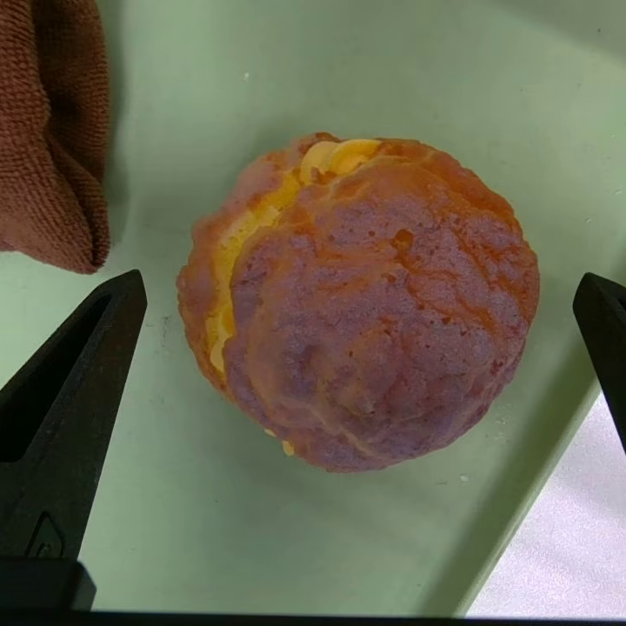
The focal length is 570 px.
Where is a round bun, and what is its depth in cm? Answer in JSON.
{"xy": [360, 276], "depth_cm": 9.6}
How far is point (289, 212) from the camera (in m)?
0.10
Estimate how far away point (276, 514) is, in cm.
16.8
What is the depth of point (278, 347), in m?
0.10
